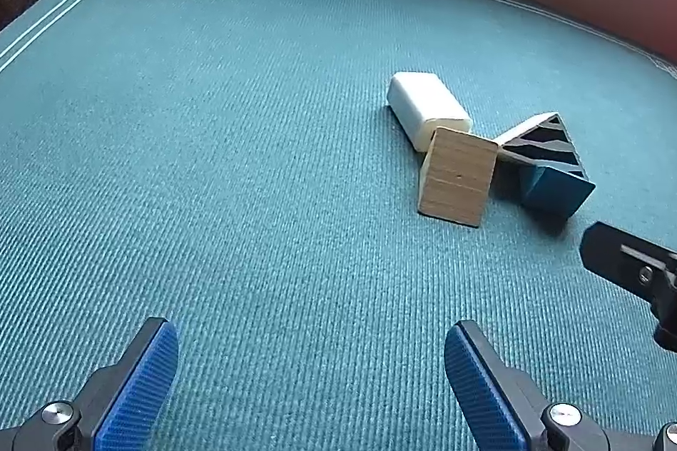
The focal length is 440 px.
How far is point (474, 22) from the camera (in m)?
0.346
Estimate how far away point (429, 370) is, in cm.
13.7
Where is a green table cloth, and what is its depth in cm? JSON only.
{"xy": [201, 188], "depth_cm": 18.0}
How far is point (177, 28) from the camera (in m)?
0.275
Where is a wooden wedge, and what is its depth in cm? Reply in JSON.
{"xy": [458, 188], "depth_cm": 18.2}
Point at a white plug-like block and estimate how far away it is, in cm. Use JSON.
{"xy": [427, 109], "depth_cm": 20.1}
